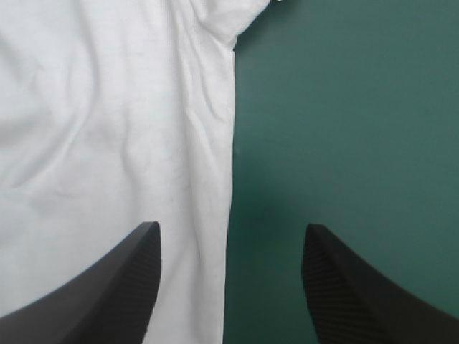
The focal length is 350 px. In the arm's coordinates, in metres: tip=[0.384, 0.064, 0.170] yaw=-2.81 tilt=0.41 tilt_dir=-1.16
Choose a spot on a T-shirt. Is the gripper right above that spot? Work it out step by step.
T-shirt: at (117, 87)
Going straight down, the gripper lands at: (235, 217)
Offset right in the picture ≈ -0.071 m
Offset up in the picture ≈ 0.074 m
Picture right, in the arm's axes = (cos(yaw), sin(yaw)) = (cos(-2.81), sin(-2.81)) = (-0.946, -0.326)
Picture up, in the arm's axes = (-sin(yaw), cos(yaw)) = (0.326, -0.946)
Move = offset right × picture right + offset up × picture up = -0.071 × (-0.946, -0.326) + 0.074 × (0.326, -0.946) = (0.091, -0.047) m
New position = tip + move = (0.384, 0.064) + (0.091, -0.047) = (0.475, 0.017) m
Distance to move = √(0.091² + (-0.047)²) = 0.102 m
Lined up (within 0.02 m)? 0.102 ≥ 0.02, so no
